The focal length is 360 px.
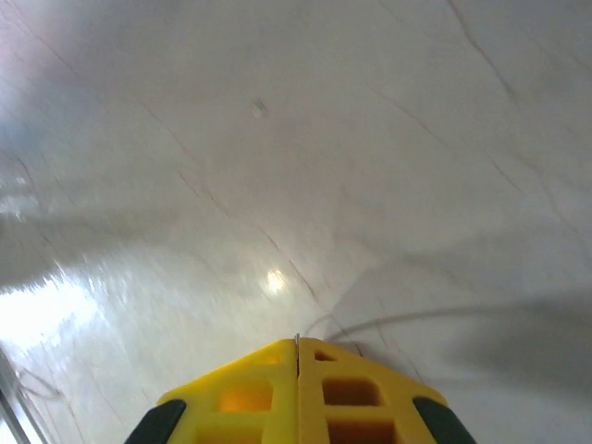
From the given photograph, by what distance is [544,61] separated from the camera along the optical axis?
2.95 inches

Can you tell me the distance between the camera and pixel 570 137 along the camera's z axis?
7.4cm

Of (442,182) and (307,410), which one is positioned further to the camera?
(442,182)

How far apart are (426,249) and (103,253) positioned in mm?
115

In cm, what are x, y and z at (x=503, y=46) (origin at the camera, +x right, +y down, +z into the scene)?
(4.6, -3.8, 7.8)

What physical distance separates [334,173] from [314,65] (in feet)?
0.095

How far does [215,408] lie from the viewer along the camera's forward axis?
6.3cm

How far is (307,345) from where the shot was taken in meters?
0.085

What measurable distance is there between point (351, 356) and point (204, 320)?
0.058m

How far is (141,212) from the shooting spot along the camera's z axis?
4.96 inches

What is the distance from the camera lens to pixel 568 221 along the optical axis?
0.076 metres

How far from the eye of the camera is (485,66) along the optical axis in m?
0.079

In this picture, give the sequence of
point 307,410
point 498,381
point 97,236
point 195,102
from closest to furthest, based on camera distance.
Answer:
point 307,410 → point 498,381 → point 195,102 → point 97,236

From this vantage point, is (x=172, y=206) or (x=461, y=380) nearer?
(x=461, y=380)

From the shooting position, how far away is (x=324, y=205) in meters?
0.098

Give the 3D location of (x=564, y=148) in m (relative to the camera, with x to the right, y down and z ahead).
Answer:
(0.057, -0.016, 0.075)

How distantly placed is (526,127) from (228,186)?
0.254ft
